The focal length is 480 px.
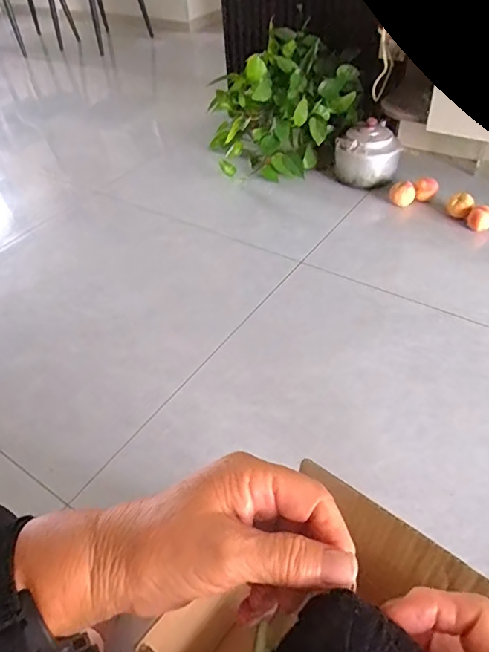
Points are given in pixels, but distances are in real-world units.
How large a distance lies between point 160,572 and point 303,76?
63.81 inches

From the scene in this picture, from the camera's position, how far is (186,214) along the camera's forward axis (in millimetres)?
1589

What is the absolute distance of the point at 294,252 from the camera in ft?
4.95

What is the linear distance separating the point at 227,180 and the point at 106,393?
0.89 metres

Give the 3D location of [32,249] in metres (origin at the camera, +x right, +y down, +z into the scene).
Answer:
(-0.626, -0.225, 1.418)

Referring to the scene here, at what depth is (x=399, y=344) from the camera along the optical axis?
1.04 meters

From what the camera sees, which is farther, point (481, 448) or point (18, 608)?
point (481, 448)

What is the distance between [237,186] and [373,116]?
496 mm

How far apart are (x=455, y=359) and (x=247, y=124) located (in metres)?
1.07

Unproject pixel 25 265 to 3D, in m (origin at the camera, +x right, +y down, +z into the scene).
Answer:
(-0.618, -0.171, 1.356)

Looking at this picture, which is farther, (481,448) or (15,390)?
(15,390)

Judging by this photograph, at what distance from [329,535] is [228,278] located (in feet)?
3.49

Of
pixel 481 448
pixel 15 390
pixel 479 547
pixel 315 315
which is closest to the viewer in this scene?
pixel 479 547

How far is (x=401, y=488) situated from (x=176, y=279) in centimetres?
77.6

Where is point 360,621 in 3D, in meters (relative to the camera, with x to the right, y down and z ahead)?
(0.048, 0.122, 0.198)

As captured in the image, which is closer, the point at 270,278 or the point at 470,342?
the point at 470,342

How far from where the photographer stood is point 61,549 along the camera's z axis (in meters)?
0.23

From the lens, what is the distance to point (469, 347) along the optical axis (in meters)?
1.02

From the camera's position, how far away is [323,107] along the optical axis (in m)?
1.51

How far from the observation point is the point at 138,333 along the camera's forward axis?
1125 millimetres

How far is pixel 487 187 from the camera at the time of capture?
1.54 meters

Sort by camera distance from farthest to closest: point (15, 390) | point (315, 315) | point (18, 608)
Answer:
1. point (315, 315)
2. point (15, 390)
3. point (18, 608)

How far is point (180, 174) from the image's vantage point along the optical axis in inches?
66.22
